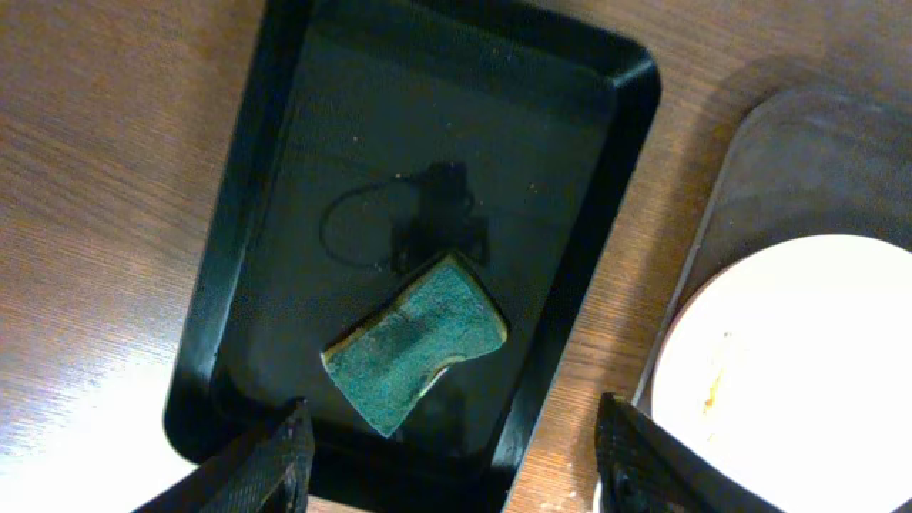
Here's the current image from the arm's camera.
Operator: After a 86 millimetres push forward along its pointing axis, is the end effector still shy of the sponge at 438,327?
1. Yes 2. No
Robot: 1.
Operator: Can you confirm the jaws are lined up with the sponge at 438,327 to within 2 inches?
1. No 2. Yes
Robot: 1.
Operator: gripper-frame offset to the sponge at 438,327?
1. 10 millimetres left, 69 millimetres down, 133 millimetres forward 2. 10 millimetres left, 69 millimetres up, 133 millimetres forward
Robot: 1.
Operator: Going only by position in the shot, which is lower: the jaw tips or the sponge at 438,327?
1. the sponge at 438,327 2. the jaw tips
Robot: 2.
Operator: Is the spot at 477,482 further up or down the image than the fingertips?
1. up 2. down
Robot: 2.
